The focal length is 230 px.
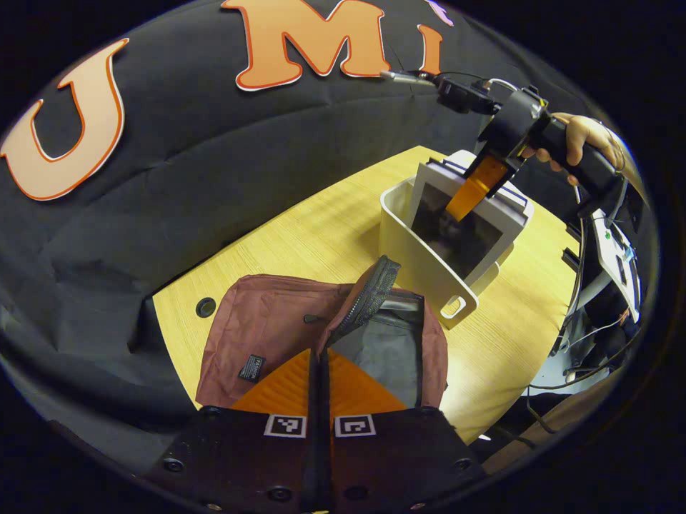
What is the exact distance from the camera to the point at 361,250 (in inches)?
19.39

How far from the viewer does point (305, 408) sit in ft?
0.245

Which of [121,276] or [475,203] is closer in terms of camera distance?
[475,203]

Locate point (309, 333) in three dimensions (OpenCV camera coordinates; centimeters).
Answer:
(-4.5, 12.1, 29.8)

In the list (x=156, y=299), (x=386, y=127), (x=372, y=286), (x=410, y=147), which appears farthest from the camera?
(x=410, y=147)

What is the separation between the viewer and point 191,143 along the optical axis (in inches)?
9.53

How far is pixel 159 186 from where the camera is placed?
251mm

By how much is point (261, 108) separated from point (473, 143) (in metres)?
1.305

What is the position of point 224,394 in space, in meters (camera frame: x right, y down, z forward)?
(-0.149, 0.208, 0.220)

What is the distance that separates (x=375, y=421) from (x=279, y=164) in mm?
465

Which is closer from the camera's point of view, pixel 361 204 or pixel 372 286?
pixel 372 286

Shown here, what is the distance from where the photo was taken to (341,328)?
153 millimetres

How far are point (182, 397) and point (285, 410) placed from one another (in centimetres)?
64.0

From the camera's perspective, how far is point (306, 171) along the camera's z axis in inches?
19.15

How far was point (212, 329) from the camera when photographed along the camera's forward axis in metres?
0.273

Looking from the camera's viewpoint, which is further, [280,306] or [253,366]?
[280,306]

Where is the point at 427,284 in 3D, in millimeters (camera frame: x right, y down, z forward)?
(140, 50, 355)

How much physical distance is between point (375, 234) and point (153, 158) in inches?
18.41

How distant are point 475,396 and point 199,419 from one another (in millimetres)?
427

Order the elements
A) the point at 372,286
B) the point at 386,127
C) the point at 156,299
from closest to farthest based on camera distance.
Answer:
the point at 372,286
the point at 156,299
the point at 386,127

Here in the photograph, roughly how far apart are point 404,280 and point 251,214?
358 mm

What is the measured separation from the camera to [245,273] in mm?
462

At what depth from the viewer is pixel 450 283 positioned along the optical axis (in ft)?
0.981
